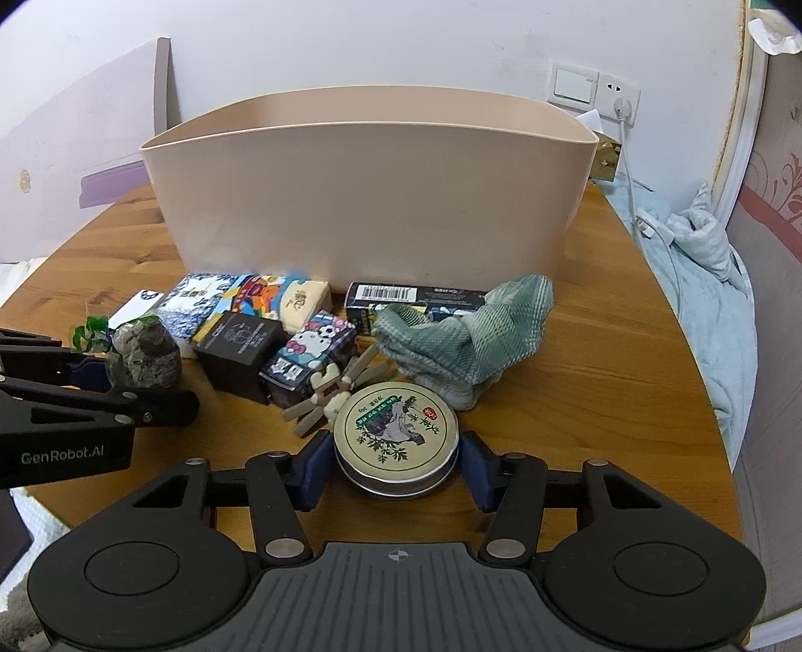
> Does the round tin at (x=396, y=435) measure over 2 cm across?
yes
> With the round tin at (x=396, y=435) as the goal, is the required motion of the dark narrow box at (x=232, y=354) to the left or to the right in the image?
right
